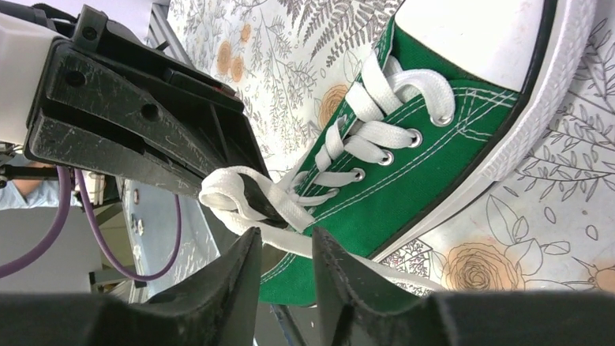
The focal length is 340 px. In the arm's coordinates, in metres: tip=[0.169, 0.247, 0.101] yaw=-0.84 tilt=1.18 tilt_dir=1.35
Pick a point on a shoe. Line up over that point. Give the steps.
Shoe: at (441, 118)
Where the gripper would land: (382, 220)
Offset right in the picture ≈ 0.038 m
Offset up in the picture ≈ 0.050 m
Picture right, in the arm's axes = (cos(yaw), sin(yaw)) = (cos(-0.84), sin(-0.84)) = (0.667, -0.745)
Picture up, in the arm's axes = (-sin(yaw), cos(yaw)) = (0.745, 0.667)
Move = offset right × picture right + offset up × picture up = 0.038 × (0.667, -0.745) + 0.050 × (0.745, 0.667) = (0.063, 0.005) m
Target = tip + move = (0.169, 0.247) + (0.063, 0.005) = (0.232, 0.252) m
Length of the move = √(0.063² + 0.005²) = 0.063 m
Lined up before the move (within 0.02 m)? 0.063 ≥ 0.02, so no
